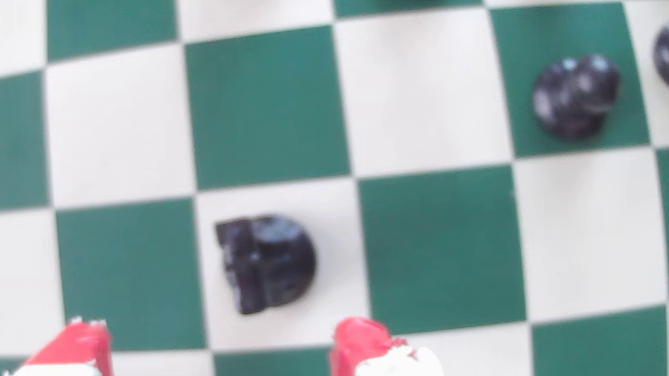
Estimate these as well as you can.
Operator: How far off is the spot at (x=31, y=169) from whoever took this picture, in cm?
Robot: 17.8 centimeters
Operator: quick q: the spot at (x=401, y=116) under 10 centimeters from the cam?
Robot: no
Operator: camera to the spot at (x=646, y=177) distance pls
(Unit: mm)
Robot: 166 millimeters
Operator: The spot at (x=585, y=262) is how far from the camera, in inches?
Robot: 6.5 inches
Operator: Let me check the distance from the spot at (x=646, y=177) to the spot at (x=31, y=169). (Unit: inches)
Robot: 6.0 inches
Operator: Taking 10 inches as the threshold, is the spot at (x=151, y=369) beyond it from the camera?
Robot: no
